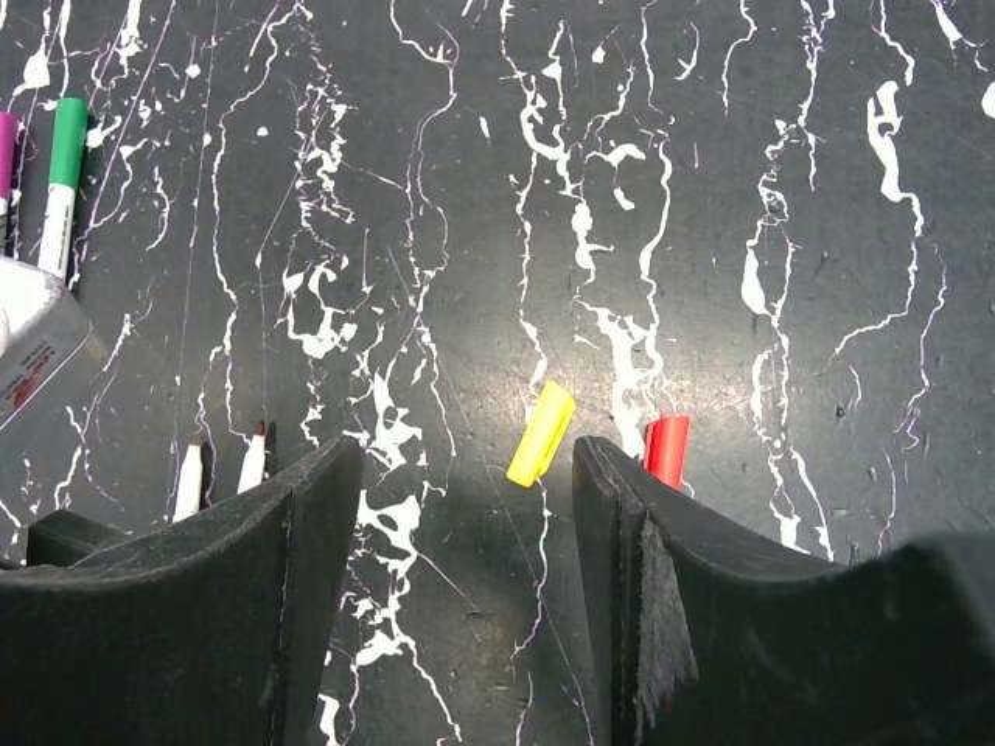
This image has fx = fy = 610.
Between the green cap located at [70, 112] and the yellow cap located at [554, 407], which would min() with key set to pixel x return, the green cap located at [70, 112] or the yellow cap located at [554, 407]?
The green cap
Which sideways nudge to the yellow cap located at [554, 407] is the risky one with the green cap located at [70, 112] nearby, right or left from the camera's view?
Left
Turn the image a quarter turn counterclockwise. Which of the red cap located at [664, 434] or the green cap located at [70, 112] would then be further right?
The red cap
A crop window starts centred on the image; to bring it closer to the red cap located at [664, 434], should it slide right or left?
Right
If the red cap located at [664, 434] is the target, which direction of camera turn would worsen the aim, right or left?
Left
